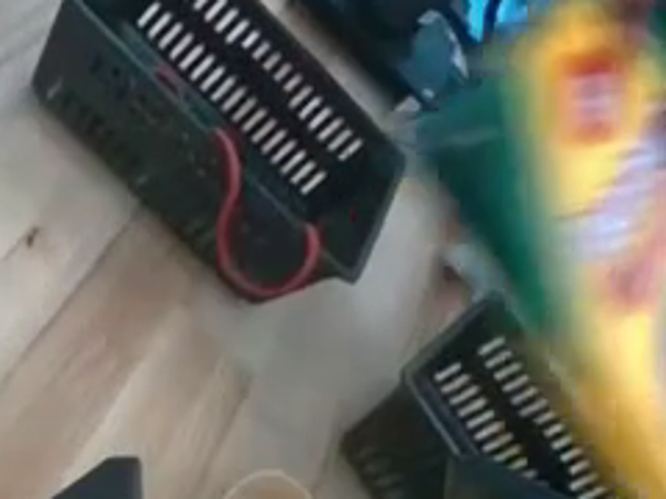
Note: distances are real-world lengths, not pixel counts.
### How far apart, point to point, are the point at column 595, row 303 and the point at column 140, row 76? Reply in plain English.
About 20.9 centimeters, straight-line.

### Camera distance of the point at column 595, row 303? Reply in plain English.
The depth is 16.7 centimeters.

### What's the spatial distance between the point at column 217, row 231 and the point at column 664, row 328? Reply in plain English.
20.4 centimeters

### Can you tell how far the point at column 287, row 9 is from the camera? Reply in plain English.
The point at column 287, row 9 sits about 56.5 centimeters away.

